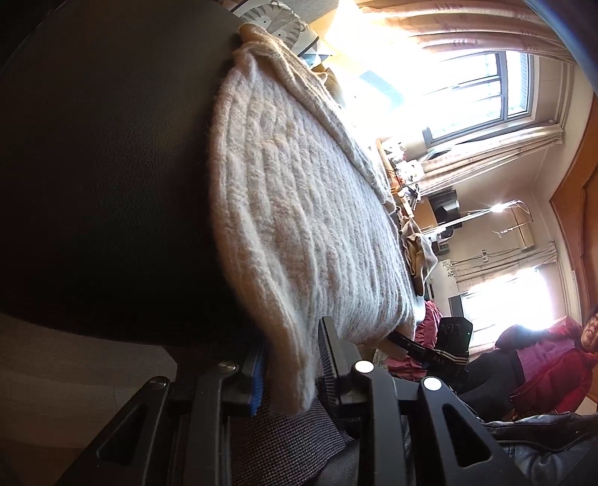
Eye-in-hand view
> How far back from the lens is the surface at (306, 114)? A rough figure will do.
~10 inches
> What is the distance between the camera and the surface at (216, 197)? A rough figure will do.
~4 inches
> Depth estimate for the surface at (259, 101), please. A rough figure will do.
~6 inches
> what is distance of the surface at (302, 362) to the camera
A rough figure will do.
~4 inches
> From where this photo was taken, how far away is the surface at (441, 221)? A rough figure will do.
~105 inches
